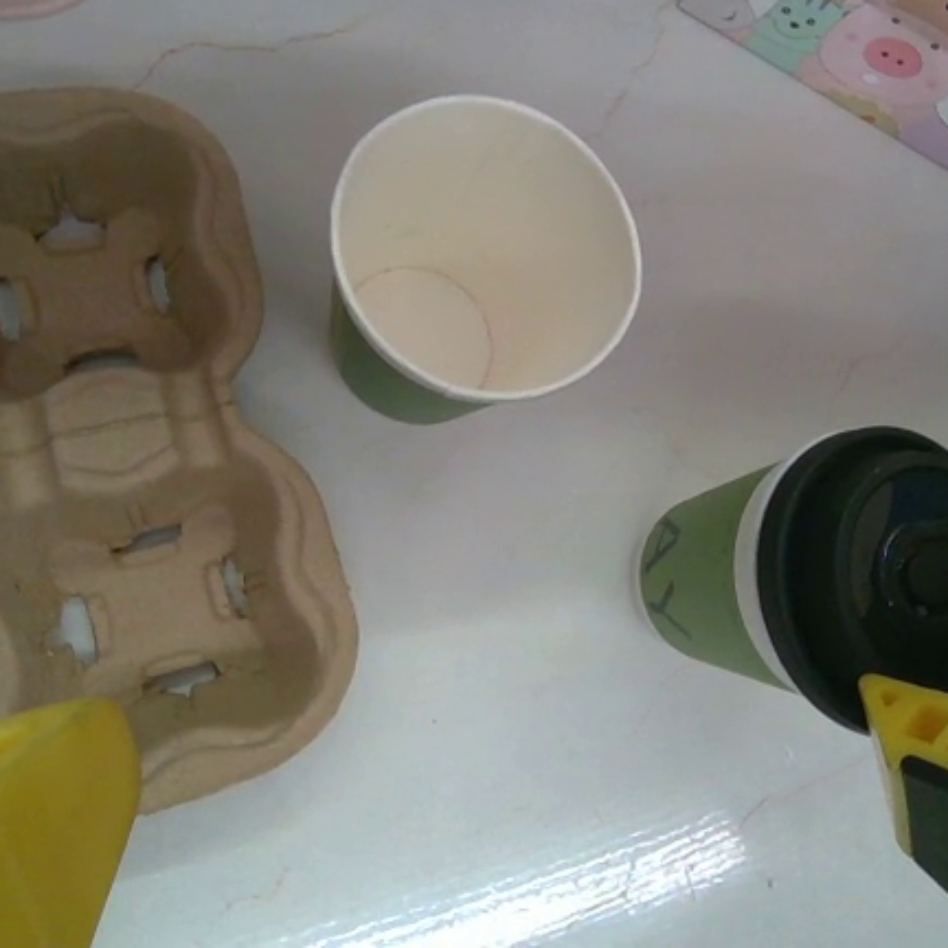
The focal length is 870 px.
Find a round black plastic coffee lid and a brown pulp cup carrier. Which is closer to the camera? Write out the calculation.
Round black plastic coffee lid: at (898, 569), depth ≈ 23.8 cm
Brown pulp cup carrier: at (139, 551), depth ≈ 27.9 cm
Depths: 23.8 < 27.9
Answer: round black plastic coffee lid
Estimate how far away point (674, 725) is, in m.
0.34
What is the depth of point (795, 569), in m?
0.24
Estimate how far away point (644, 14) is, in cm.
40.7
